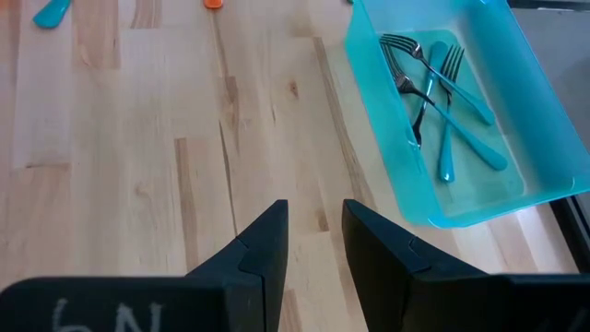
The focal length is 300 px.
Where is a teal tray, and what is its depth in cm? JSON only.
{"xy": [533, 136], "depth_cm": 33.8}
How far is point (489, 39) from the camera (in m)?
0.37
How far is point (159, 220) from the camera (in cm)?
26.0
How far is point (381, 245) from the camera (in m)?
0.07
